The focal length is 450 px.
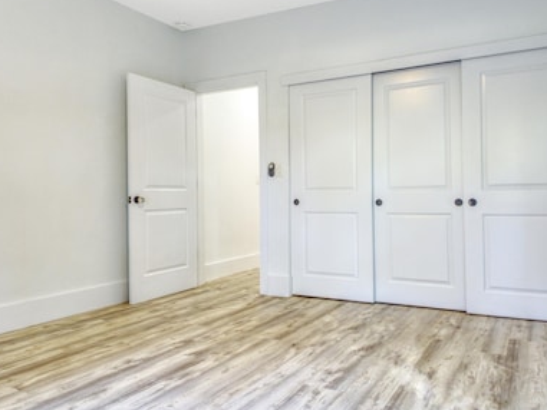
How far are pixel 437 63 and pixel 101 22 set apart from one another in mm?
2822

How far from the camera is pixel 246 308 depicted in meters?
3.72

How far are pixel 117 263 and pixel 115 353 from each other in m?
1.42

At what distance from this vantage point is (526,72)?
3.02 meters

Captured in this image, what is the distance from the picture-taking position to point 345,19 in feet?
12.3

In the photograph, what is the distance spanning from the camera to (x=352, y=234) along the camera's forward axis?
12.6 ft

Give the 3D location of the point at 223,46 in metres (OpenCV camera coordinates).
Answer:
(-0.48, -1.57, 4.42)

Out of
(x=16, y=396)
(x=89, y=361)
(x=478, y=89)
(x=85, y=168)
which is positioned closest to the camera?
(x=16, y=396)

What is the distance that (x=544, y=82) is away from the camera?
2.96m

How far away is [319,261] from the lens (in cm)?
401

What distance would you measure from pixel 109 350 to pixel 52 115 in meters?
1.87

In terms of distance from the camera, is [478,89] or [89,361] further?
[478,89]

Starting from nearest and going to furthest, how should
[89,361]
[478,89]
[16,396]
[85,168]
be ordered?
[16,396] → [89,361] → [478,89] → [85,168]

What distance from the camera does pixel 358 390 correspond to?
209cm

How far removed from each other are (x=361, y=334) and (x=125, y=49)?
10.4ft

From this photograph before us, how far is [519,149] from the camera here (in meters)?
3.06

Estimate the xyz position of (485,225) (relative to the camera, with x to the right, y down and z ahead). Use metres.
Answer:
(1.60, 0.16, 3.20)

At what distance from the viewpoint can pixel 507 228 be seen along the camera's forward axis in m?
3.13

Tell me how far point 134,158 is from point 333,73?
6.19 ft

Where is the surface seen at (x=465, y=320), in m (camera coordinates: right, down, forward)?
(1.40, 0.84, 3.14)

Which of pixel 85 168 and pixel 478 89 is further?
pixel 85 168

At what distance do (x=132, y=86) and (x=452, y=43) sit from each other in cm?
271

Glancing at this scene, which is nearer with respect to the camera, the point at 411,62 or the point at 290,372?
the point at 290,372
